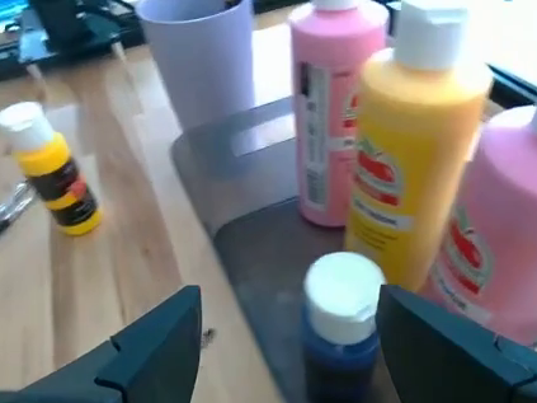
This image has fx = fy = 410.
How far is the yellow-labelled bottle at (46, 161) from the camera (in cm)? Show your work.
True size ~ 9.9 cm
Endpoints: (15, 104), (86, 232)
Size in pixels = sqrt((86 - 15)**2 + (232 - 104)**2) = 146 px
Depth = focal length * true size / size in pixels = 410 * 9.9 / 146 = 27.8 cm
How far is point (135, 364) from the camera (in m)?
0.064
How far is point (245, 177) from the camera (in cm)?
28.5
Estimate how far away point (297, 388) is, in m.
0.218
